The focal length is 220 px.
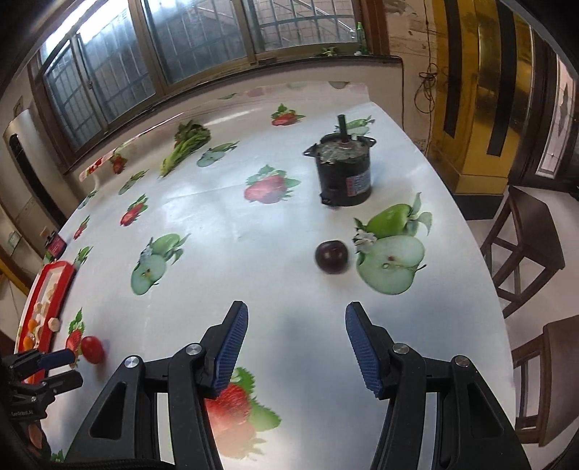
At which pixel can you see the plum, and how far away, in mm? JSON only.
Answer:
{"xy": [330, 257], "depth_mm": 175}

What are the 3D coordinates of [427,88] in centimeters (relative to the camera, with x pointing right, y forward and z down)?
(72.6, 81.5, -88.2)

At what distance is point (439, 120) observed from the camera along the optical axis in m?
0.91

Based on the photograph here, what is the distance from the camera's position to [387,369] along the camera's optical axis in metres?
0.07

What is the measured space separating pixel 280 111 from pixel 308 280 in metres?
0.44

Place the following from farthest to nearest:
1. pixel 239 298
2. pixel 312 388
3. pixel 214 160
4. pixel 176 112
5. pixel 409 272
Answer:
1. pixel 176 112
2. pixel 214 160
3. pixel 239 298
4. pixel 409 272
5. pixel 312 388

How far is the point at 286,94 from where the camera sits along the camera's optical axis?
430 millimetres

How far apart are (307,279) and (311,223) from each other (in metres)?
0.07

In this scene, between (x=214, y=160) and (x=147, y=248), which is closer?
(x=147, y=248)

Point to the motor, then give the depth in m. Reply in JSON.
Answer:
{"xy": [342, 173], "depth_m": 0.202}

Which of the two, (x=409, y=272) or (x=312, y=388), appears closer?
(x=312, y=388)

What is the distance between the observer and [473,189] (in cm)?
88.9

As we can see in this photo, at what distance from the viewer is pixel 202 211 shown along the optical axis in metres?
0.28

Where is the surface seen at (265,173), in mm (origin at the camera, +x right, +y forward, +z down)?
(-42, 305, -108)

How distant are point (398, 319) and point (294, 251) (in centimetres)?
11.0

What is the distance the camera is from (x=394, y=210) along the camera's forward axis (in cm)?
20.1

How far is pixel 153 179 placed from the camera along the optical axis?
0.40 meters

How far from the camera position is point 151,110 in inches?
38.11

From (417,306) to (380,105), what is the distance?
1.25 metres
